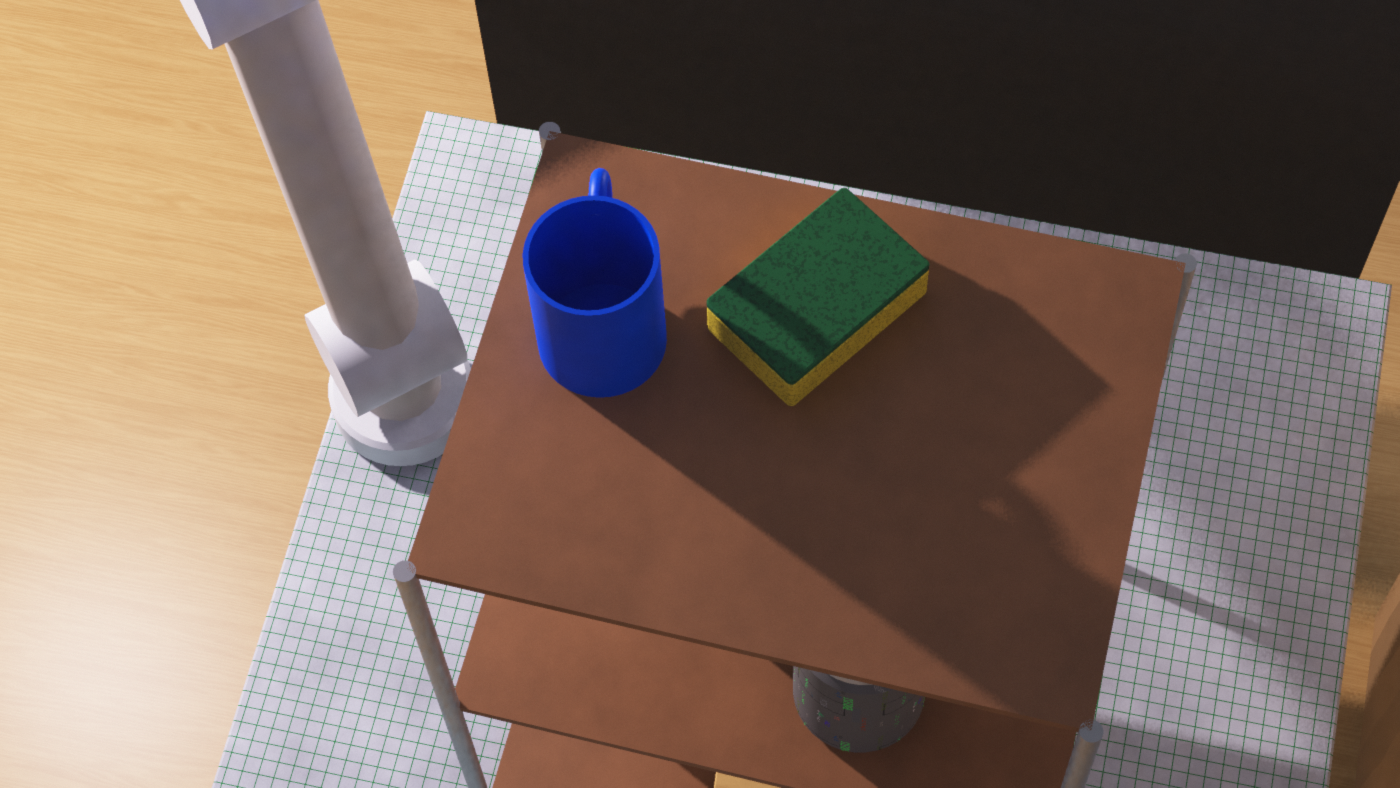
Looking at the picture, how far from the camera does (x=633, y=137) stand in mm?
2340

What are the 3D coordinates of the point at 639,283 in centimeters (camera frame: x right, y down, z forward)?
(-3.4, -6.2, 146.7)

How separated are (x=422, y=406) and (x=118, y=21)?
116.7cm

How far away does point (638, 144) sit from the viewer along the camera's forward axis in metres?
2.349

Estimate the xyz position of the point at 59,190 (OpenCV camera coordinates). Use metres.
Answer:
(-0.685, -0.218, 2.802)

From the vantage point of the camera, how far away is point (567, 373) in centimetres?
144.1

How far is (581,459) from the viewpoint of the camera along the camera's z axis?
1441 mm

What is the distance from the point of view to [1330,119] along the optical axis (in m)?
2.073

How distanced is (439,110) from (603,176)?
1.441 m

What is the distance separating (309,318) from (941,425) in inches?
22.17

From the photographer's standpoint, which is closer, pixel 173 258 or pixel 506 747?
pixel 506 747

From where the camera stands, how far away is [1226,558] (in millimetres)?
1879

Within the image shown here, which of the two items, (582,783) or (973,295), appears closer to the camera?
(973,295)

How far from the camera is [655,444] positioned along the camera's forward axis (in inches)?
56.84

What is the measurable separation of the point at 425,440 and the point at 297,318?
33.91 inches

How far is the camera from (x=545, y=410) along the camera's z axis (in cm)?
145.5

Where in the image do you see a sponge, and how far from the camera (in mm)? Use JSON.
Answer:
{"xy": [817, 296], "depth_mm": 1443}

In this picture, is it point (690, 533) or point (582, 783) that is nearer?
point (690, 533)
